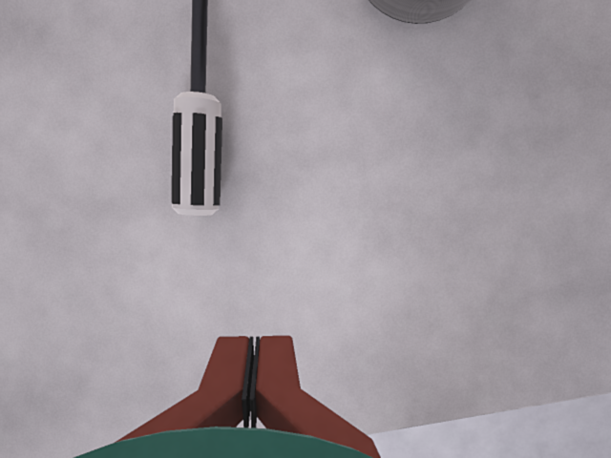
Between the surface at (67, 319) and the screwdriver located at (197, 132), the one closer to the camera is the screwdriver located at (197, 132).
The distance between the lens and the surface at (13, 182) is 0.216 meters.
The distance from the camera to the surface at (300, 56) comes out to 0.201 meters.
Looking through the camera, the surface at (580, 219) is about 0.203 meters away.
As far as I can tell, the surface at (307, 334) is 0.216 meters from the camera.
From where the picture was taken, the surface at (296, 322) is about 0.216 meters away.
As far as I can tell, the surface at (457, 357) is 0.214 meters from the camera.
